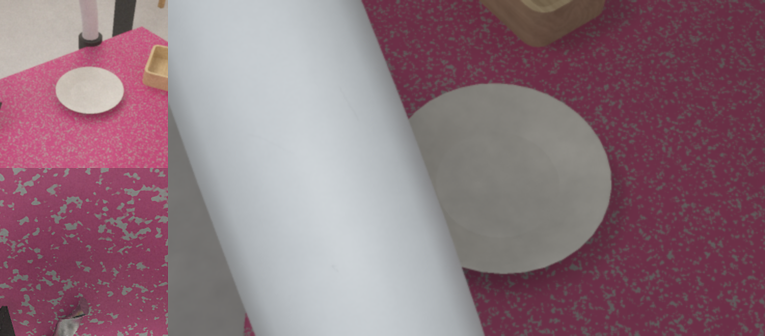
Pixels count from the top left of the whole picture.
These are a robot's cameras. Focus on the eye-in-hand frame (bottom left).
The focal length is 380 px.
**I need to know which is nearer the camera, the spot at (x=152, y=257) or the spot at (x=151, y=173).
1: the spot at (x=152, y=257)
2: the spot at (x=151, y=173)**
2

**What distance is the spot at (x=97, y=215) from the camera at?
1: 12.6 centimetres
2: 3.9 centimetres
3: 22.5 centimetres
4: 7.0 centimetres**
1

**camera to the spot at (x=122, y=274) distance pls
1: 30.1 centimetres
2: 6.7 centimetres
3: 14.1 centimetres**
3

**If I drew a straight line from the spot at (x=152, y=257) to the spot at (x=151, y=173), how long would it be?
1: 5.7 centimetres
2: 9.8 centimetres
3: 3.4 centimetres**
3

